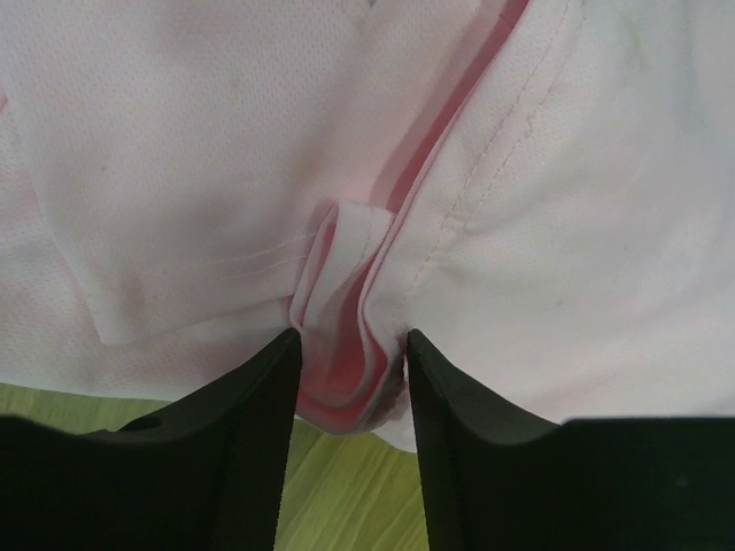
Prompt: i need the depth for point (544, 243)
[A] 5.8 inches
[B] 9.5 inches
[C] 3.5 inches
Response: [A]

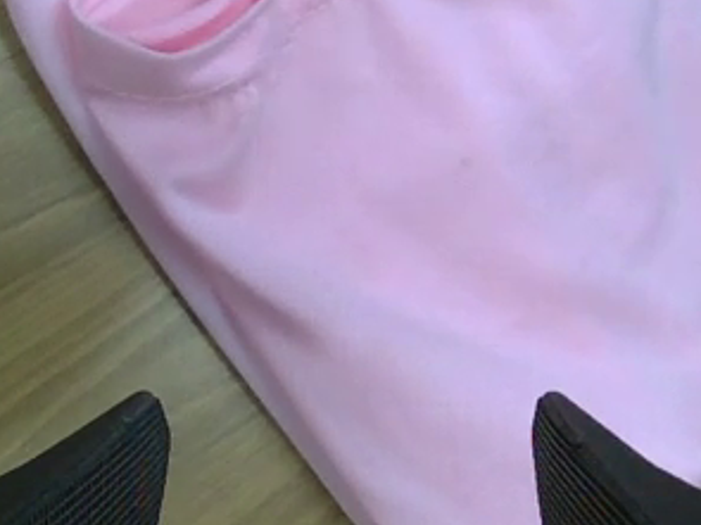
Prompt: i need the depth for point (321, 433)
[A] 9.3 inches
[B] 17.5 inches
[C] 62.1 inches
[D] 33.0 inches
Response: [A]

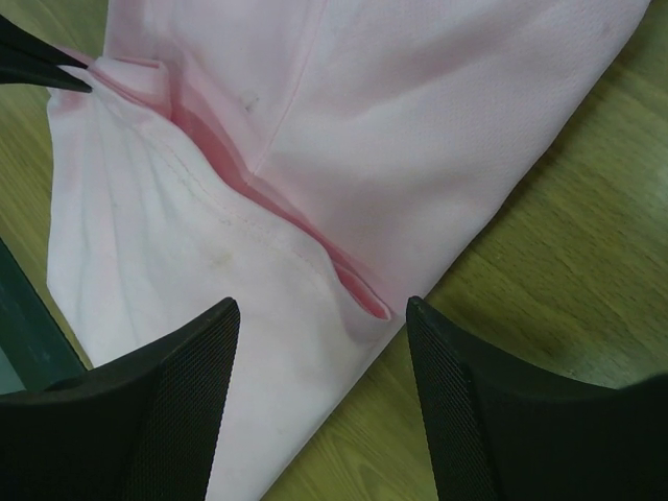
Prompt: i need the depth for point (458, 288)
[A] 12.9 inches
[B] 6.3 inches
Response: [B]

